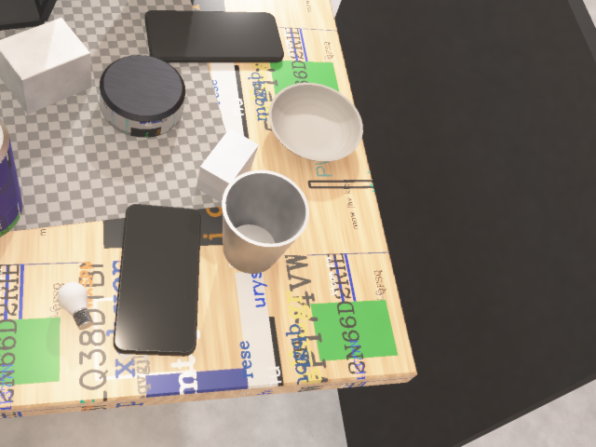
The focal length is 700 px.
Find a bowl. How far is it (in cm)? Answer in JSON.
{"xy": [316, 122], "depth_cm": 76.8}
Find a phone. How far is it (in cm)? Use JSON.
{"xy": [158, 281], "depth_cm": 62.9}
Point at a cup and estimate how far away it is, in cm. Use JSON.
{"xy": [261, 219], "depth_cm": 67.8}
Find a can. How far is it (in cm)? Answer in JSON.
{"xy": [142, 96], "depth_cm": 69.1}
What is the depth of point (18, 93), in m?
0.681
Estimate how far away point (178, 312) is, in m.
0.619
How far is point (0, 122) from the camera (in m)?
0.556
